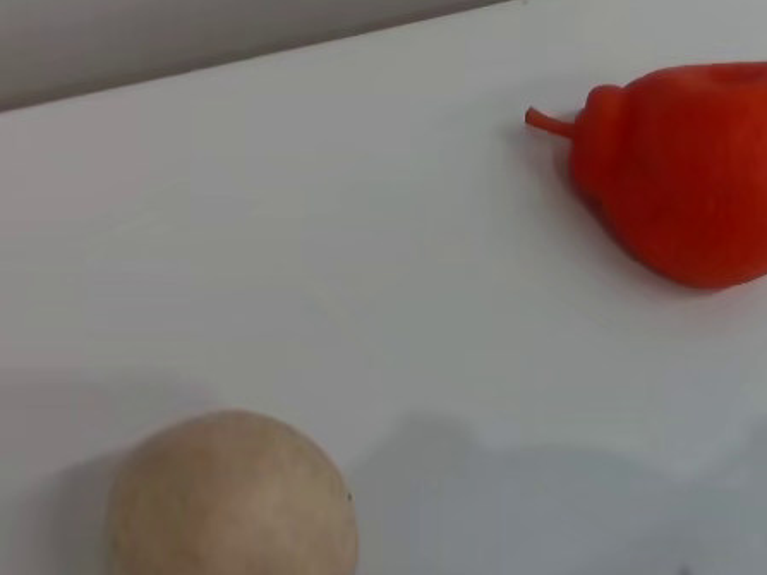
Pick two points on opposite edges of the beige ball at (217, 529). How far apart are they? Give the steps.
Actual span ≈ 5.9 cm
Edges: (110, 529), (356, 529)
Span in the image = 356 − 110 = 246 px
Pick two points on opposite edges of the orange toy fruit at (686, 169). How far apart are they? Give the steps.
Actual span ≈ 7.7 cm
Edges: (660, 71), (718, 287)
Span in the image = √((718 − 660)² + (287 − 71)²) = 224 px
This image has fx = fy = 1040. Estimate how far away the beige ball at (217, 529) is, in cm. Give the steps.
Depth = focal length × actual span ÷ span in the image = 1040 × 5.9 ÷ 246 = 24.9 cm
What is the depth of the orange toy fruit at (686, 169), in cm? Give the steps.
Depth = focal length × actual span ÷ span in the image = 1040 × 7.7 ÷ 224 = 35.8 cm
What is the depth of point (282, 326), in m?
0.32
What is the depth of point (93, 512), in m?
0.28
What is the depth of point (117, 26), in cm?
35.8
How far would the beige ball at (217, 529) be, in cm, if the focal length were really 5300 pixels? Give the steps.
Depth = focal length × actual span ÷ span in the image = 5300 × 5.9 ÷ 246 = 127.1 cm
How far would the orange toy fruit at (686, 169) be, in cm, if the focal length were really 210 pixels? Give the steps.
Depth = focal length × actual span ÷ span in the image = 210 × 7.7 ÷ 224 = 7.2 cm
